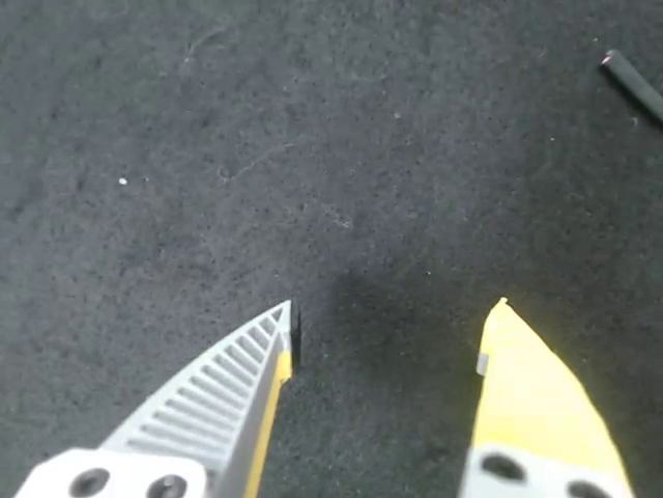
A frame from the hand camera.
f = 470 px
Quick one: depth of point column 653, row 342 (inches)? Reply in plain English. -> The z-distance from the camera to point column 653, row 342 is 5.7 inches.
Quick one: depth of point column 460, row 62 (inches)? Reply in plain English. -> The z-distance from the camera to point column 460, row 62 is 5.4 inches.
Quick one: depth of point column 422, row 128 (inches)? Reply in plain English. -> The z-distance from the camera to point column 422, row 128 is 5.4 inches.
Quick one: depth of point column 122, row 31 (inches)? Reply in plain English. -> The z-distance from the camera to point column 122, row 31 is 5.3 inches.
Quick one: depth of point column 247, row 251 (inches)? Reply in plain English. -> The z-distance from the camera to point column 247, row 251 is 5.6 inches.
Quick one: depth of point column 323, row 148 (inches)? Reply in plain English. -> The z-distance from the camera to point column 323, row 148 is 5.5 inches.
